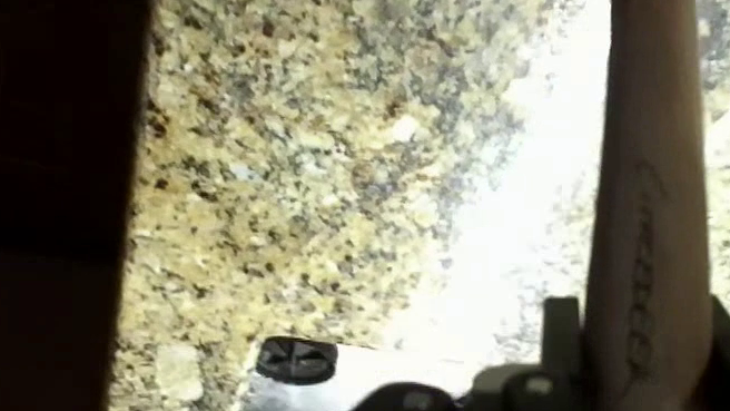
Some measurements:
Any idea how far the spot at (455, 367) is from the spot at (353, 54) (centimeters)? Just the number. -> 26.1
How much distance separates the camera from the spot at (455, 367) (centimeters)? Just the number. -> 58.4
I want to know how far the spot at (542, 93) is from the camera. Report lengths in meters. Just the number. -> 0.434
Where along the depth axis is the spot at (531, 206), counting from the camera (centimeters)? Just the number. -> 48.4
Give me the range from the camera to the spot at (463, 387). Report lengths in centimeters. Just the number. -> 60.0
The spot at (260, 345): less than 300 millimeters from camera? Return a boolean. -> False
